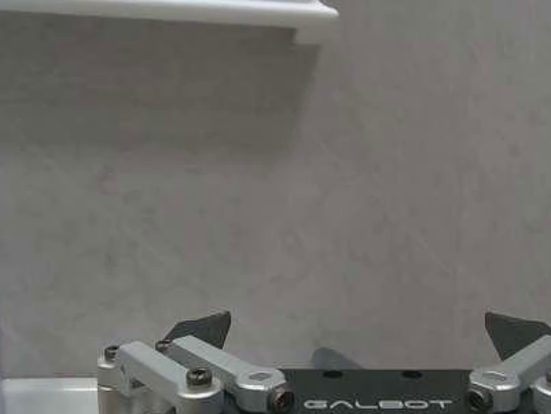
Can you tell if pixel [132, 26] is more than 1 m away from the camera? No
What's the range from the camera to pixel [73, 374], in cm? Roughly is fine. Approx. 61 cm
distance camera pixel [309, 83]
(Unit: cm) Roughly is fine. Approx. 57 cm
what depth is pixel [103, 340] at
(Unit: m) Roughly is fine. Approx. 0.61 m
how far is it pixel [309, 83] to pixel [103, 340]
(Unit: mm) Approx. 358 mm
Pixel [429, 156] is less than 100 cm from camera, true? Yes
